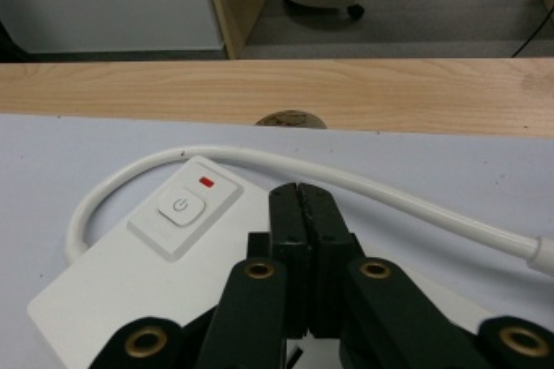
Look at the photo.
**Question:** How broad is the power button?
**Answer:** 12 millimeters.

